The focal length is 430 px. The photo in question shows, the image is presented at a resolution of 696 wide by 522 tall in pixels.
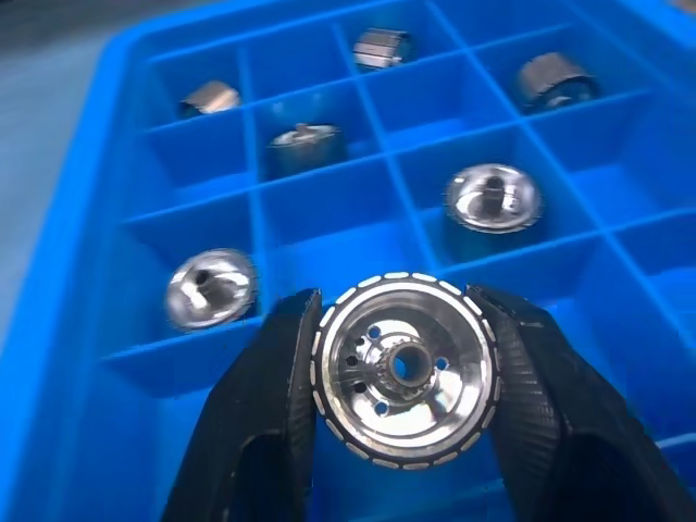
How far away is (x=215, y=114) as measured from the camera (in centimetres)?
19.0

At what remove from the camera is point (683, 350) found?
10.3 cm

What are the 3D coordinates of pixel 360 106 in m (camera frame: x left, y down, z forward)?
(-0.006, -0.072, 0.192)

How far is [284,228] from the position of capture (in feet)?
0.571

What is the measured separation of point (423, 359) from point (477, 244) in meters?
0.076

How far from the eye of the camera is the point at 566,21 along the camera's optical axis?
190mm

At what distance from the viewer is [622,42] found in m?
0.164

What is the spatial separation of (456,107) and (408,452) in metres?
0.171

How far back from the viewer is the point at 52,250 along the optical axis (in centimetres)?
12.1

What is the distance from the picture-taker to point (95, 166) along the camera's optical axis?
14.4 cm

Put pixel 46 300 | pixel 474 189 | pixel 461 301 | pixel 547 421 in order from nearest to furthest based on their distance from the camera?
pixel 547 421
pixel 461 301
pixel 46 300
pixel 474 189

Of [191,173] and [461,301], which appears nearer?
[461,301]

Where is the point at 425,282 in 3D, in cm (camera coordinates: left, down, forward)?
(-1.7, 0.4, 9.2)

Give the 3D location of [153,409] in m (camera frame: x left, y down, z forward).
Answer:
(0.063, 0.048, 0.139)

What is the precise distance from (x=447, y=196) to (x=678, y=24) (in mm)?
100

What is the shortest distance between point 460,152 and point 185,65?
0.484 ft

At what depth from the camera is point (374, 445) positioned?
8.3 centimetres

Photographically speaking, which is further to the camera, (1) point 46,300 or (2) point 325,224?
(2) point 325,224

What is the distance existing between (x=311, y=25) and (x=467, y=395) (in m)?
0.200

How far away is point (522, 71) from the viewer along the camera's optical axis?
0.190m

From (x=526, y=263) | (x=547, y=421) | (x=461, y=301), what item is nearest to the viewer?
(x=547, y=421)

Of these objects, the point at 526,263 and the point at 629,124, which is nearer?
the point at 526,263

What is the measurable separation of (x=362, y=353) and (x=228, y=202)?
95mm
